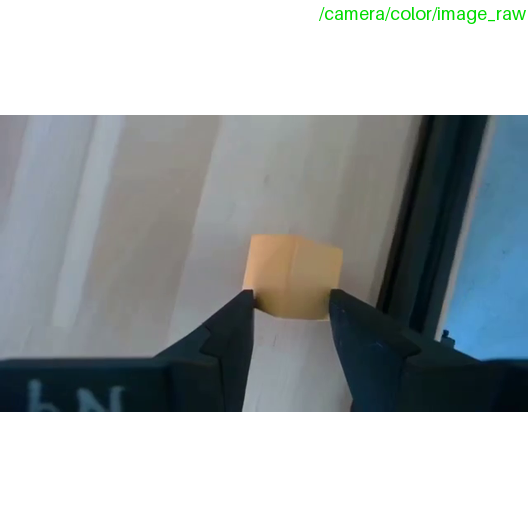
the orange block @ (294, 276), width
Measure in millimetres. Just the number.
39
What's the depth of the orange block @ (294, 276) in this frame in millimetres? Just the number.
101
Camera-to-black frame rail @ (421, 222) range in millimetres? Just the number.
123
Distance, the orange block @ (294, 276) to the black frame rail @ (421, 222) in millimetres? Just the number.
69
